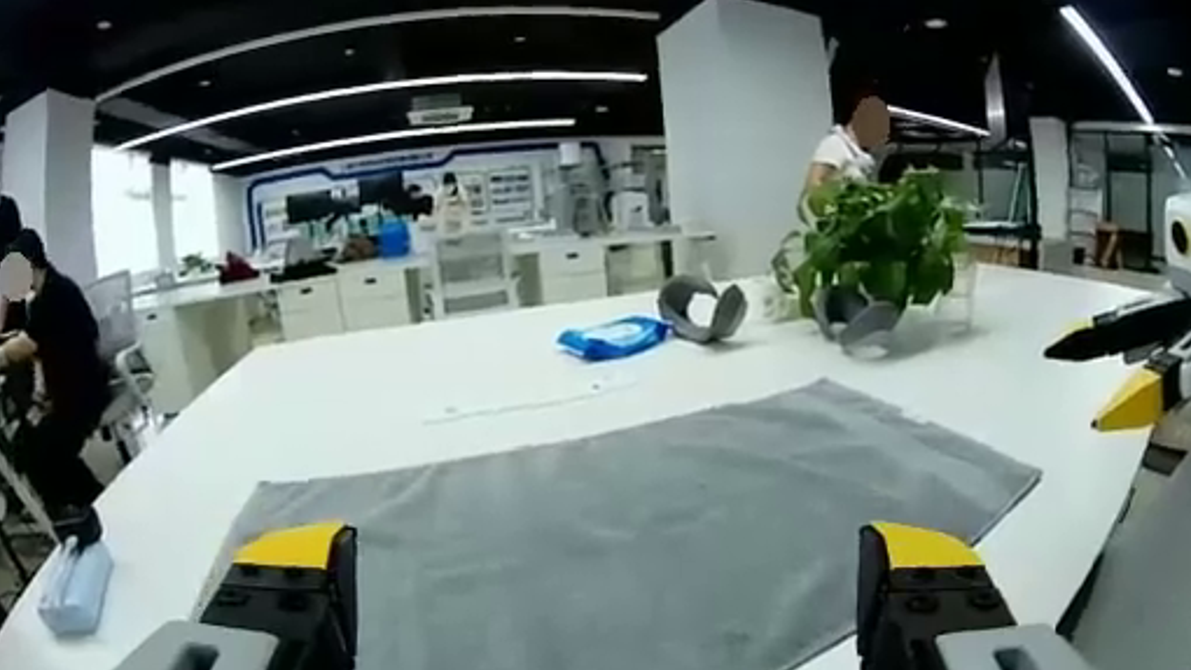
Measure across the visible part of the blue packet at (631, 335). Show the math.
Real size ≈ 18.5 cm
Endpoints: (565, 350), (668, 328)
Apparent size = √((668 − 565)² + (350 − 328)²) = 105 px
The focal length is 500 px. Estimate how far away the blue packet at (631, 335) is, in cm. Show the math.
Depth = focal length × real size ÷ apparent size = 500 × 18.5 ÷ 105 = 88.1 cm
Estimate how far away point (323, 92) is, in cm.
435.1
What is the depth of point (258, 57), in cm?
322.1
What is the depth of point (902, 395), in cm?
54.8
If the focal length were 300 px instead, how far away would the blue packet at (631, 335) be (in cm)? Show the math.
Depth = focal length × real size ÷ apparent size = 300 × 18.5 ÷ 105 = 52.9 cm
